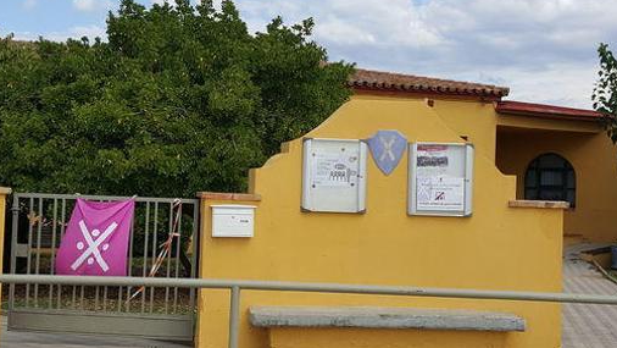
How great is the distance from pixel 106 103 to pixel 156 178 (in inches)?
46.9

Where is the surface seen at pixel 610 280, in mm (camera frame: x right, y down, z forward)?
(5616, 1972, 16338)

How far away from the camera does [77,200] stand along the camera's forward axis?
29.1 feet

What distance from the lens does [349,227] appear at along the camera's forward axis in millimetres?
8941

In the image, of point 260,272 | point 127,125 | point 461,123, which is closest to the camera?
point 260,272

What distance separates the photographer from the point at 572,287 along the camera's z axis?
15622mm

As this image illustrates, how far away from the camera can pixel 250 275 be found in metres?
8.78

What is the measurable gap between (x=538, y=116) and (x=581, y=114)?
1023 mm

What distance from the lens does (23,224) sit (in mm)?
15211

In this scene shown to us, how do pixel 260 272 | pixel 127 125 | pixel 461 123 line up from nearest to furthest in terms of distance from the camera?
1. pixel 260 272
2. pixel 127 125
3. pixel 461 123

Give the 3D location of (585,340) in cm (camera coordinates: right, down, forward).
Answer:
(339, 202, 1074)

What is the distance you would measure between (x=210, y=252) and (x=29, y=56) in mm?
7388

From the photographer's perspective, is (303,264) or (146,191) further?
(146,191)

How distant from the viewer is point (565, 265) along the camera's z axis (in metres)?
18.2

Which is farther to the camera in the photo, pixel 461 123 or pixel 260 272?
pixel 461 123

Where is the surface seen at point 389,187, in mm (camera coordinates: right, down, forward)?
(833, 137, 8991)

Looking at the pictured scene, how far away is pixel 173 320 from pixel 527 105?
13537 mm

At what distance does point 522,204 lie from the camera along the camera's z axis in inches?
356

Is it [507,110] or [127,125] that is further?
[507,110]

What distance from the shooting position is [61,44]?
45.2ft

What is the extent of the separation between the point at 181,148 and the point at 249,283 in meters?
6.71

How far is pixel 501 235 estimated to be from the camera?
9074 mm

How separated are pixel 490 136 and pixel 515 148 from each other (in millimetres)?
2750
